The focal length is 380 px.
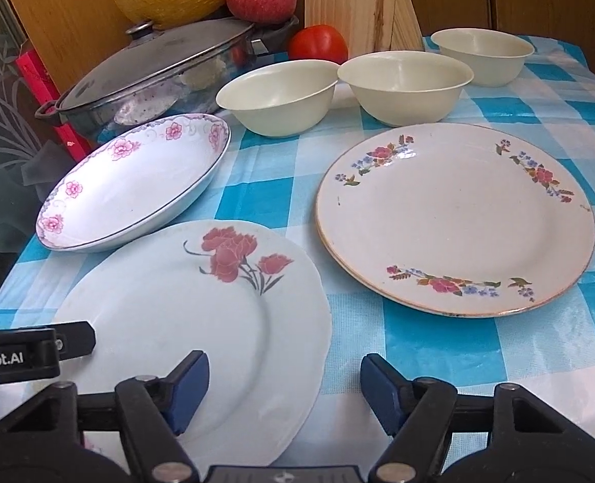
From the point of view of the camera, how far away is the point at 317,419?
154 mm

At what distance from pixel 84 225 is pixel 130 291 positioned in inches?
4.51

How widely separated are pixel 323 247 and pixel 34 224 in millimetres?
774

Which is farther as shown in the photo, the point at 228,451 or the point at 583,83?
the point at 583,83

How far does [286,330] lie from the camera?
0.174 m

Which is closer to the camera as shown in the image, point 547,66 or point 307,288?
point 307,288

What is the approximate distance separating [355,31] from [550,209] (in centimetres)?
34.0

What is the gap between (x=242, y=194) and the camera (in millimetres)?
285

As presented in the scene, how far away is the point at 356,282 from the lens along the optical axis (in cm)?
20.3

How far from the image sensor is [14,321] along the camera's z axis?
24.1cm

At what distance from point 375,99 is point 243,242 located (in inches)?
6.13

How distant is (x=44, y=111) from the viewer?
429 millimetres

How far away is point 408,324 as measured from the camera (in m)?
0.178

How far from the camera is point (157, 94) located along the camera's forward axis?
0.340 m

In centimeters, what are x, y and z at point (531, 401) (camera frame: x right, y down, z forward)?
(5.7, 3.7, 7.3)

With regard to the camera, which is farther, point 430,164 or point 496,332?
point 430,164

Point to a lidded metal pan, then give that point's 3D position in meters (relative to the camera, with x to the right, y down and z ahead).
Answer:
[157, 65], at (-0.135, -0.177, 0.332)

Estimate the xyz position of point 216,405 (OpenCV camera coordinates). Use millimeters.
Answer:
(-37, 74, 159)

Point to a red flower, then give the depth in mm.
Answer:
(226, 259), 220 mm

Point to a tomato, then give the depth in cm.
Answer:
(318, 45), 39.4 cm
